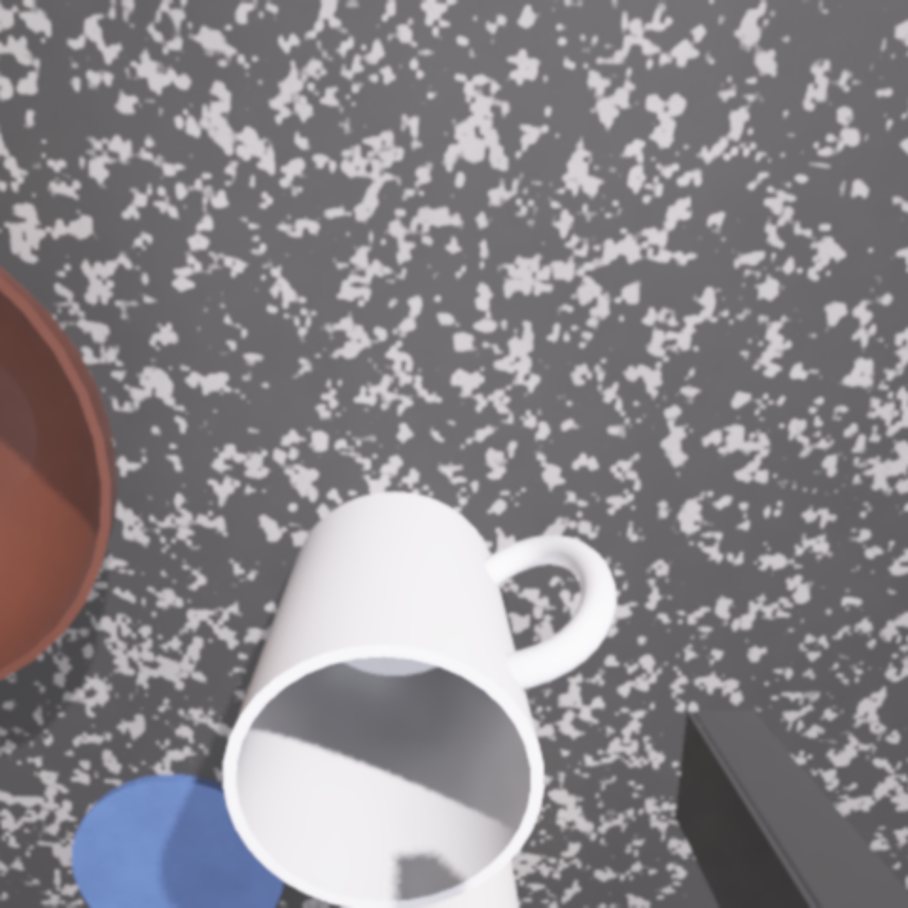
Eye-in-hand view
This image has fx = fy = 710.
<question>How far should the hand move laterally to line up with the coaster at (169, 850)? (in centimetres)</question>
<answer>9.6 centimetres to the left</answer>
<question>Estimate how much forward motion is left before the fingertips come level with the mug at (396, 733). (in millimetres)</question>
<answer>~135 millimetres</answer>
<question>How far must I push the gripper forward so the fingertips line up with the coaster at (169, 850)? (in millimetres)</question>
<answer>~175 millimetres</answer>
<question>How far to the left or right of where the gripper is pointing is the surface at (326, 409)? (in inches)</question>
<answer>0.7 inches to the left</answer>
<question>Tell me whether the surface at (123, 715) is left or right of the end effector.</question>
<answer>left</answer>
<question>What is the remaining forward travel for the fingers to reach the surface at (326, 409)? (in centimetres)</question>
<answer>~17.4 centimetres</answer>
